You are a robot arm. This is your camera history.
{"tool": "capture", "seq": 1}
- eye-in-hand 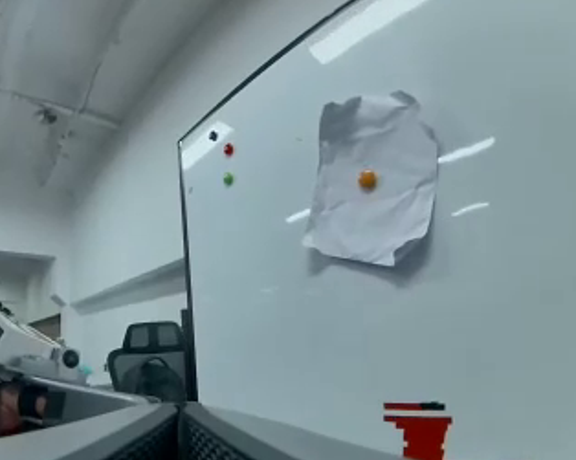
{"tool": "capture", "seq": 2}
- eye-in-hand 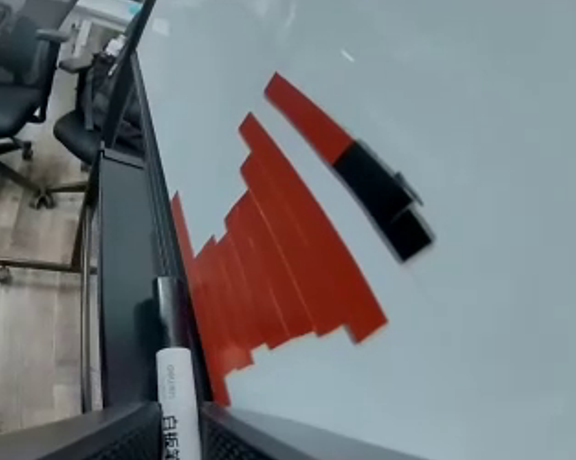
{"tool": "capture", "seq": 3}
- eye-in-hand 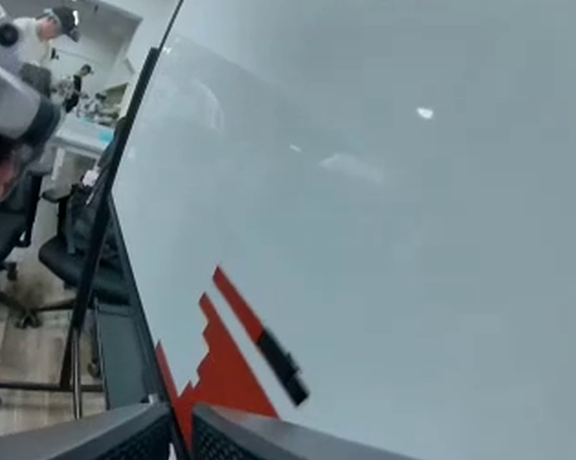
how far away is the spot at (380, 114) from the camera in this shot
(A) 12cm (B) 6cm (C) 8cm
A

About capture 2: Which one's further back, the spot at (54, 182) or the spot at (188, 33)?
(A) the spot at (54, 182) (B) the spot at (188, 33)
A

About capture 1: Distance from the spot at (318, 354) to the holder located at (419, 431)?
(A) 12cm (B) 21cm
B

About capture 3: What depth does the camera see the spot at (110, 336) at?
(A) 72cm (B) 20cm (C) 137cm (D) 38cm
B

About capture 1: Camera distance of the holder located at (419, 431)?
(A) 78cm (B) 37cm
B

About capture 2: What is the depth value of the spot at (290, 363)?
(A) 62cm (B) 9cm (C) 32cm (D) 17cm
B

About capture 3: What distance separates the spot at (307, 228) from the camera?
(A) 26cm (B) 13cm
B

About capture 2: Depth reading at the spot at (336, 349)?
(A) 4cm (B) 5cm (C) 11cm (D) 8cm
D

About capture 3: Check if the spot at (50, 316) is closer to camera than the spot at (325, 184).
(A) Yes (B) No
B

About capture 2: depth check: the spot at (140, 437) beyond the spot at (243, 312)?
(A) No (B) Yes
A

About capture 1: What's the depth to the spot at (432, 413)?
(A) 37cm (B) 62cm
A

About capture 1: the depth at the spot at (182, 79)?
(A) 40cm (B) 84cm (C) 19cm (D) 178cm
D

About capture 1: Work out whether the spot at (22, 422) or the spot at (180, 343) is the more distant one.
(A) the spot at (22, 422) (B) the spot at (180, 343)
B

